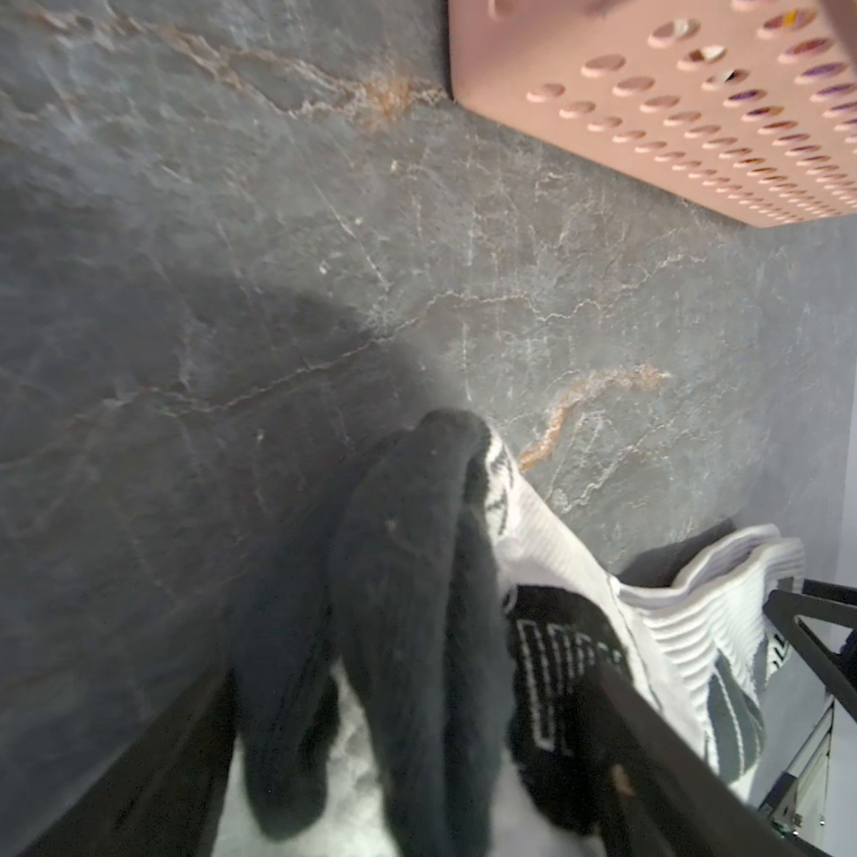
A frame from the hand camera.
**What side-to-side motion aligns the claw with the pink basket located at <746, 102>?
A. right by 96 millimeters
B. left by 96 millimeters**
A. right by 96 millimeters

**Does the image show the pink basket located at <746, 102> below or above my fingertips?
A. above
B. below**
A. above

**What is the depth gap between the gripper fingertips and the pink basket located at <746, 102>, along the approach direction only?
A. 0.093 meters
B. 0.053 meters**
A. 0.093 meters

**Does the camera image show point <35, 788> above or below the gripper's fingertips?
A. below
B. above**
A. below

